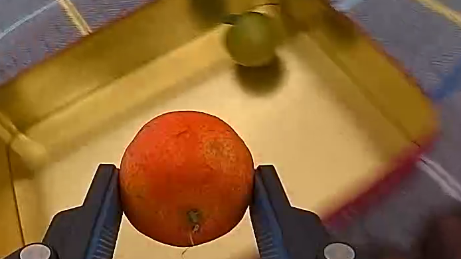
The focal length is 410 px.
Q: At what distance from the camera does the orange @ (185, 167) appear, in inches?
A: 4.0 inches, roughly.
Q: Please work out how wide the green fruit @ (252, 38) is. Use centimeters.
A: It's about 3.4 centimeters across.
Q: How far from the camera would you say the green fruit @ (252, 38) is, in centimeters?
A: 25.2 centimeters, roughly.
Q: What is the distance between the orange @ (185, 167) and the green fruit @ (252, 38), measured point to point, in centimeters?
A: approx 16.2 centimeters
